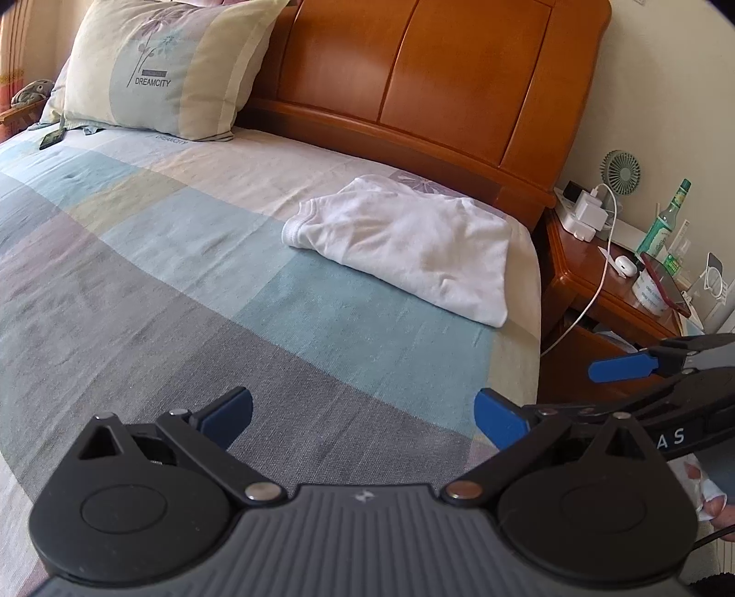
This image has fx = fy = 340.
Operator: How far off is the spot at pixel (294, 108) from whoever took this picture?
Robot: ~25.4 in
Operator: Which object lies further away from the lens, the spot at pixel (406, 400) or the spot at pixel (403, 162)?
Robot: the spot at pixel (403, 162)
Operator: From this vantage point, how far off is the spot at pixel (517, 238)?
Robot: ~21.2 in
